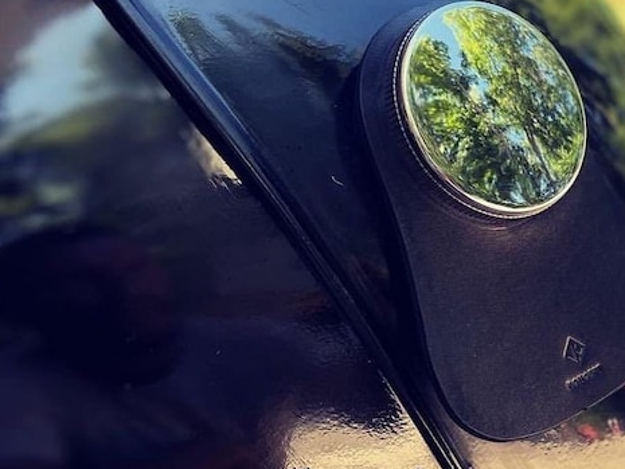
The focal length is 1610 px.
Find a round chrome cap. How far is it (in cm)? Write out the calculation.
Pixel: (492, 108)
Endpoints: (433, 11), (549, 204)
Apparent size = sqrt((549 - 433)**2 + (204 - 11)**2) = 225 px
True size ~ 7.8 cm
Depth = focal length * true size / apparent size = 1610 * 7.8 / 225 = 55.8 cm
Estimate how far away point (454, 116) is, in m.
0.549
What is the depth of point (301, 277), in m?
0.558
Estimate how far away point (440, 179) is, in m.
0.544
